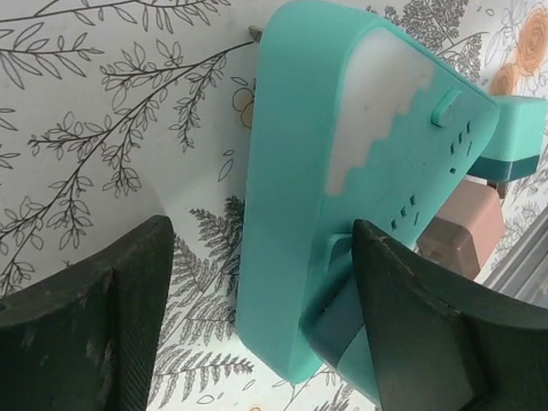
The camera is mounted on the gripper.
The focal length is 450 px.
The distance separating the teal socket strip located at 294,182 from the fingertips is 3.1 cm.
